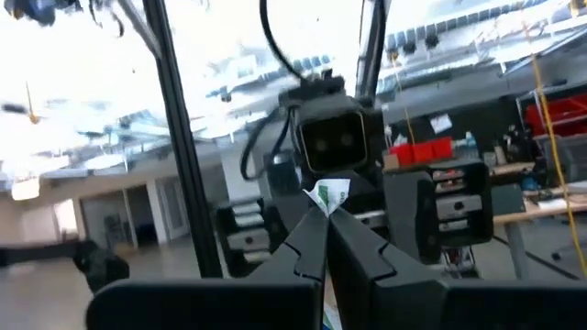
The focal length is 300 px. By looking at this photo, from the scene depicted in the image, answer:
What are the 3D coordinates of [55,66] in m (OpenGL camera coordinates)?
(-2.469, 1.032, -3.032)

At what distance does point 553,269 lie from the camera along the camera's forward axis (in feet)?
8.43

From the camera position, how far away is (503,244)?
317.4 cm

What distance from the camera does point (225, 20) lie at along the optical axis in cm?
311.3

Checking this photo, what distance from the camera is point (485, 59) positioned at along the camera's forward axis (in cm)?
444.3

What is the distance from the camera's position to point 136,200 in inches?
179.94

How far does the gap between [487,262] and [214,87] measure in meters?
3.69

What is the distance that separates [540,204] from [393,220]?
236.2 centimetres

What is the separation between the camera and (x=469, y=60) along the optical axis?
14.640ft

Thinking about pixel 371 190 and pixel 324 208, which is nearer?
pixel 324 208

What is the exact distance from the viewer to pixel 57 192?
4316 millimetres

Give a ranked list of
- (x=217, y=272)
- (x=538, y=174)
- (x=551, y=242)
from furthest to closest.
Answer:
1. (x=551, y=242)
2. (x=538, y=174)
3. (x=217, y=272)

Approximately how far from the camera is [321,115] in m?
0.21

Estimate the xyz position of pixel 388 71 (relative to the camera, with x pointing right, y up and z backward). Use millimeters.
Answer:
(1392, 1402, -4392)

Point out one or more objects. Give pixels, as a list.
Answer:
- packet (327, 196)

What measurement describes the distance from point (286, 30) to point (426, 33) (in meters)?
1.94

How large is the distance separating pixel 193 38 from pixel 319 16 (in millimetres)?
1384

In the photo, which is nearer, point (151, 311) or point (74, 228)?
point (151, 311)
